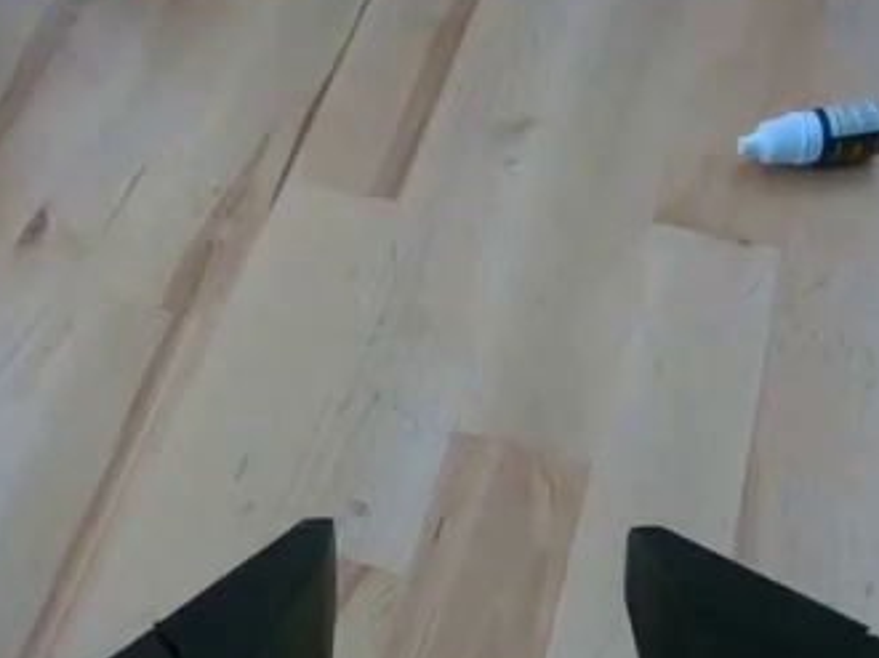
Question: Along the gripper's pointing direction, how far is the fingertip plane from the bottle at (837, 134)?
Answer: Looks like 8.0 inches.

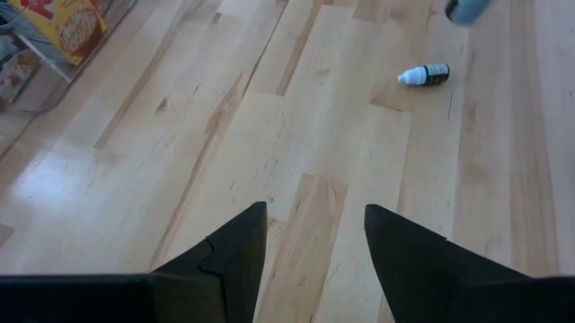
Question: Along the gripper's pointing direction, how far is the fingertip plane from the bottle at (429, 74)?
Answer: Looks like 8.1 inches.

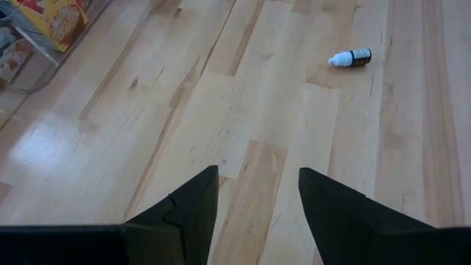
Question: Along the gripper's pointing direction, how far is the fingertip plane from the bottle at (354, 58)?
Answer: Looks like 8.0 inches.

